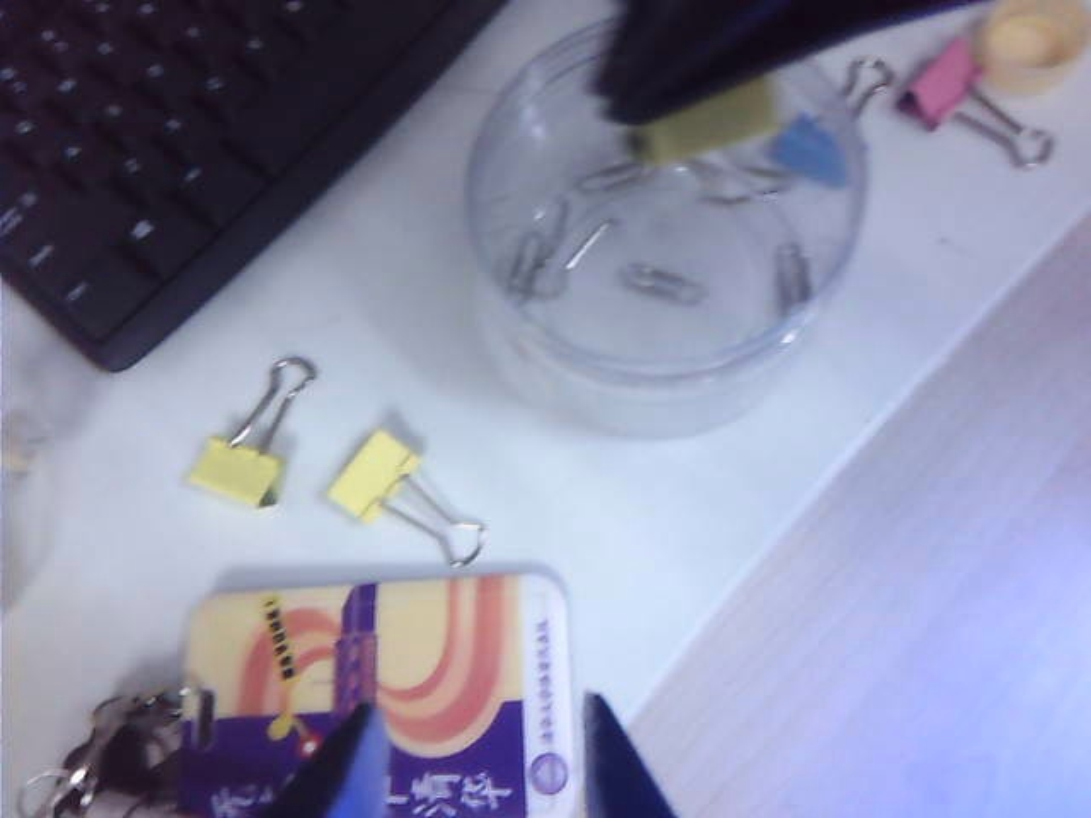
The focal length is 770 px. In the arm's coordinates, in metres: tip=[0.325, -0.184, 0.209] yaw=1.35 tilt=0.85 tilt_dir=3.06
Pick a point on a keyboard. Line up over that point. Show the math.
Keyboard: at (169, 135)
Where the gripper would land: (599, 698)
Offset right in the image ≈ -0.139 m
Offset up in the image ≈ 0.174 m
Image right, in the arm's axes = (cos(yaw), sin(yaw)) = (cos(1.35), sin(1.35)) = (0.219, 0.976)
Image up, in the arm's axes = (-sin(yaw), cos(yaw)) = (-0.976, 0.219)
Move = offset right * image right + offset up * image up = -0.139 * (0.219, 0.976) + 0.174 * (-0.976, 0.219) = (-0.200, -0.098) m
New position = tip + move = (0.325, -0.184) + (-0.200, -0.098) = (0.125, -0.282) m
Length of the move = sqrt((-0.200)^2 + (-0.098)^2) = 0.223 m
Lined up already (within 0.02 m)? 0.223 >= 0.02, so no
